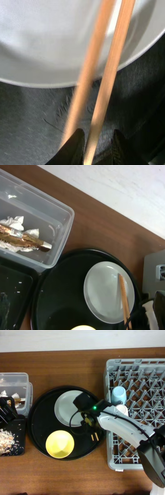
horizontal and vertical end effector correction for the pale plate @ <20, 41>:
Left 5.9cm and up 5.2cm
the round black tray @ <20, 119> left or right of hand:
Left
